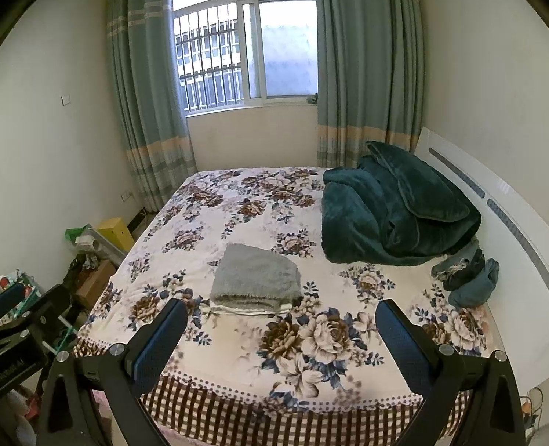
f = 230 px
Give a pixel on a dark green blanket, and its distance along the optical axis in cm.
(396,210), 89.7 cm
